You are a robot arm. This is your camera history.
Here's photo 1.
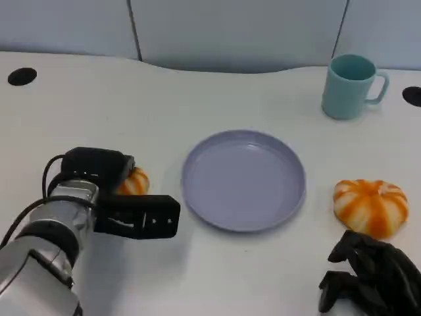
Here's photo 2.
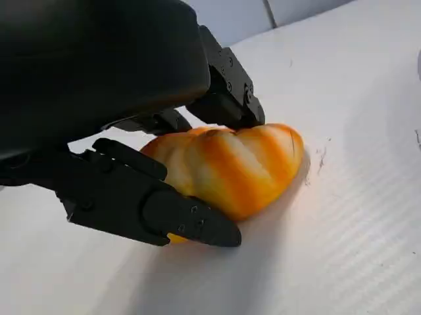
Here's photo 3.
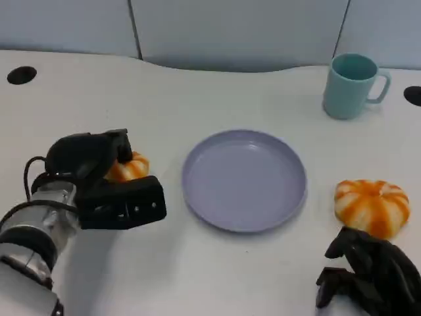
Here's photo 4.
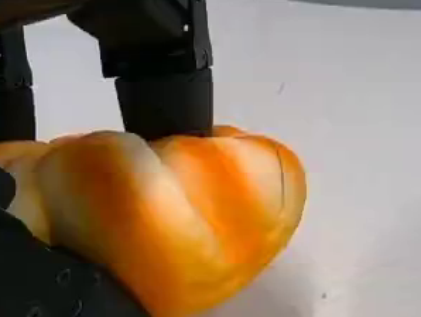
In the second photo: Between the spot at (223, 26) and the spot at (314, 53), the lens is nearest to the spot at (314, 53).
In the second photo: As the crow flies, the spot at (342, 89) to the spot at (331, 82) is 2 centimetres.
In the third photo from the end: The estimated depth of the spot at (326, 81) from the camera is 22 centimetres.
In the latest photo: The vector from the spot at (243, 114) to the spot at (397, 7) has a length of 19 centimetres.
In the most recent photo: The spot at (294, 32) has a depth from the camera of 37 centimetres.
